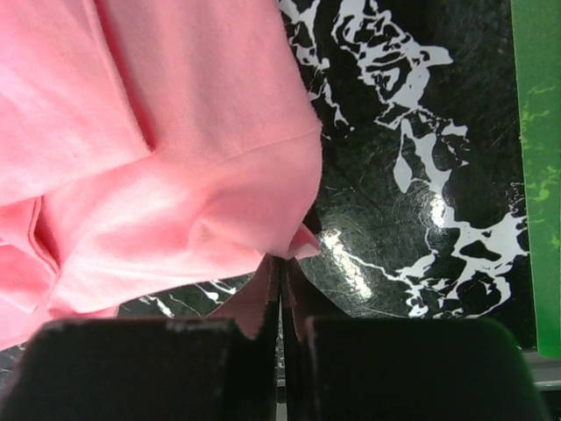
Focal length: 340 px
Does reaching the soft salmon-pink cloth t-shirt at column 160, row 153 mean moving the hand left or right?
left
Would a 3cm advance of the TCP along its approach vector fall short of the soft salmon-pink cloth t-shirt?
no
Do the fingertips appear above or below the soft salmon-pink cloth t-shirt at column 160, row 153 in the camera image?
below
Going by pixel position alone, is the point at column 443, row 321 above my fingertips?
no
